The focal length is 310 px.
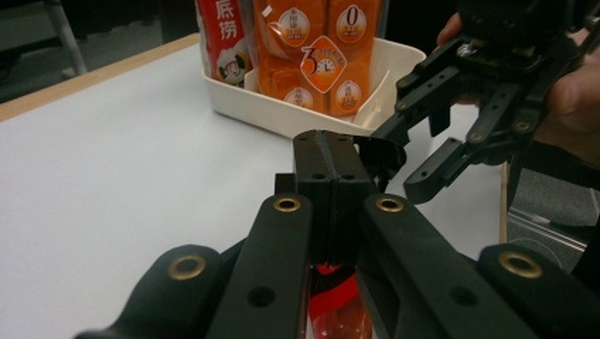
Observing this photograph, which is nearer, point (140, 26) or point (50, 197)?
point (50, 197)

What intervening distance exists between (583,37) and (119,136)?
1.311 ft

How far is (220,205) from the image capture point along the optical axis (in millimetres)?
279

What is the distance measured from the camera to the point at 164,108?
15.12 inches

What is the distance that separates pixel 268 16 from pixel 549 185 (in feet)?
5.50

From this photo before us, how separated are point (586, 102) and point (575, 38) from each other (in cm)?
3.9

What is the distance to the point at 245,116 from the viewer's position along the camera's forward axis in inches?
14.10

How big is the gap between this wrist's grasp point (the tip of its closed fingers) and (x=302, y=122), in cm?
22.0

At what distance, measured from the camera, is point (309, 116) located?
31.3cm

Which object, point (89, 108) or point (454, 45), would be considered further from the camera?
point (89, 108)

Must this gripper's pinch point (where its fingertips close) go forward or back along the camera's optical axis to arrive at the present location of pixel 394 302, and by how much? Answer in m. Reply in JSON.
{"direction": "back", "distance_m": 0.040}

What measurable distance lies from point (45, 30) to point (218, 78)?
1.63 meters

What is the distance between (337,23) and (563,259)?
1.35 meters

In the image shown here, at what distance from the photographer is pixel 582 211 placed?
132.7 cm

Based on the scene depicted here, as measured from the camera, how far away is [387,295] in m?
0.07

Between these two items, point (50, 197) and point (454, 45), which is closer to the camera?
point (454, 45)

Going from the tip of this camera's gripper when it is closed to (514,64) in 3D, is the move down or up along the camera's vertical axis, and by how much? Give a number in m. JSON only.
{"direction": "up", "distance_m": 0.058}

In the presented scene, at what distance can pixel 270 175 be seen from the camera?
313 millimetres

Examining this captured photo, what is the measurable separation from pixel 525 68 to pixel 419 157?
0.19 m

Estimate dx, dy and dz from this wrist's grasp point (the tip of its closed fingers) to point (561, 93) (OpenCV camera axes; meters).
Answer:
(0.140, -0.038, 0.061)

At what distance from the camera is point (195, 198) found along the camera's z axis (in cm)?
28.2

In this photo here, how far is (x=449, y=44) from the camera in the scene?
0.22 metres

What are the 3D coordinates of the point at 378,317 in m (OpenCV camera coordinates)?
(0.018, 0.034, 0.070)

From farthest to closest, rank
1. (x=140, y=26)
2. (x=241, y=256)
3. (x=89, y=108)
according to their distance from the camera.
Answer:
1. (x=140, y=26)
2. (x=89, y=108)
3. (x=241, y=256)

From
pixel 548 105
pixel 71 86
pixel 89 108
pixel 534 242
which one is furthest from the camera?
pixel 534 242

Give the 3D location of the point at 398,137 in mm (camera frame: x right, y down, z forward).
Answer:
(66, -22, 205)

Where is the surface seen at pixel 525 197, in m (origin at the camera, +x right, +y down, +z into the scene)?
(1.013, 0.121, 1.367)
